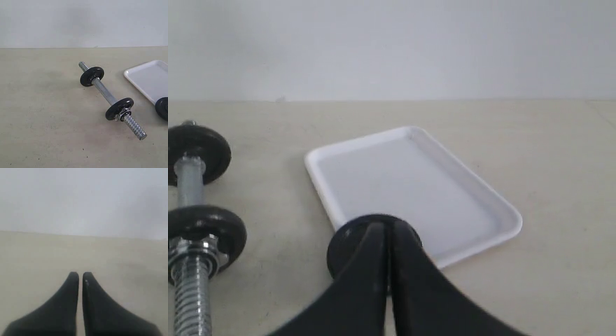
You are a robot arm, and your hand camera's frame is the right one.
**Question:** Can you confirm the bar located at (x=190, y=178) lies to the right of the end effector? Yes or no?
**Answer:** No.

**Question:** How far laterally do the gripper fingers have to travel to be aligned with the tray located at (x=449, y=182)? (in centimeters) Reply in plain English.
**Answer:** Roughly 8.3 centimeters to the right for the tray located at (x=449, y=182).

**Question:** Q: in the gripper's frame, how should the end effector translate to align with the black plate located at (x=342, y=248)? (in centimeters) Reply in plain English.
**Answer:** I'd say 4.5 centimeters to the left and 13.4 centimeters down.

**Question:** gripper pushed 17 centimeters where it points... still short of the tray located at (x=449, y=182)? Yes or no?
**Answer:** Yes.

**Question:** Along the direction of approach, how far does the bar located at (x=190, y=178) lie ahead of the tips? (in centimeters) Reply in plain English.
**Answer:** That'd be 25.9 centimeters.

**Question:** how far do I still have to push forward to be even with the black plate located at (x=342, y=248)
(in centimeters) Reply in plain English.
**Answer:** 18.4 centimeters.

